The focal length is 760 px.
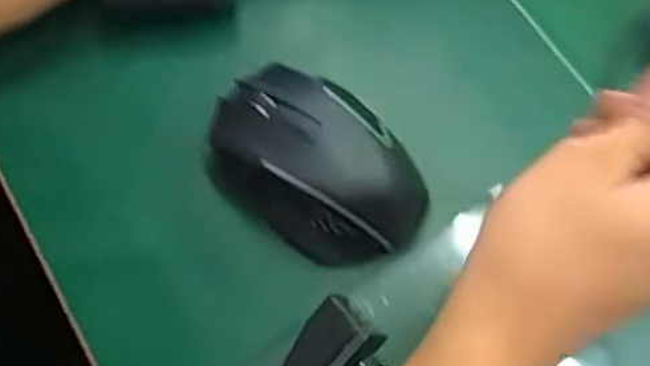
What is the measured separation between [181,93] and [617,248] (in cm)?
24.3

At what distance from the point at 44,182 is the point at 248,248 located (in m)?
0.12

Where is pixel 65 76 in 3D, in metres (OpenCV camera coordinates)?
(-0.143, -0.059, 0.419)

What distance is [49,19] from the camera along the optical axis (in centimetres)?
41.9

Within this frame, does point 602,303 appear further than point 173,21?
No

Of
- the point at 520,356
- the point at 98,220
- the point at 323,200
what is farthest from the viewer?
the point at 98,220

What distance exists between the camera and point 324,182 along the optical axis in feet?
1.19

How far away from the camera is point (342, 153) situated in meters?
0.37

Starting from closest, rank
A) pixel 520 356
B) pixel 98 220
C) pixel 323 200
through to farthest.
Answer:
pixel 520 356 → pixel 323 200 → pixel 98 220

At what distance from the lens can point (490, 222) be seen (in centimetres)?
28.1

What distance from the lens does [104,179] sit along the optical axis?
40.9 cm

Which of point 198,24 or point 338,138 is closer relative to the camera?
point 338,138

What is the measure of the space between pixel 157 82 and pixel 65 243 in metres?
0.10

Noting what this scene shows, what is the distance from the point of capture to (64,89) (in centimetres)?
41.8

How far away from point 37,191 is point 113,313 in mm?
82

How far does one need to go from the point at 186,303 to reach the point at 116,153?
0.307ft

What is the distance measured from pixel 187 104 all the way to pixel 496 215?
0.20 meters

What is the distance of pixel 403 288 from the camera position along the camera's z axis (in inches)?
14.61

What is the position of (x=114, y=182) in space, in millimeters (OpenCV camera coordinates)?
(-113, 0, 408)

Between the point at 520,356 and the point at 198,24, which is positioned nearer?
the point at 520,356

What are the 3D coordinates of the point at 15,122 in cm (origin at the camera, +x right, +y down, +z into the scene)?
(-17.0, -3.3, 41.6)

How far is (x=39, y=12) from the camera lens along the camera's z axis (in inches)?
16.51

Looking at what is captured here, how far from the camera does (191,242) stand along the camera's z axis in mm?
394
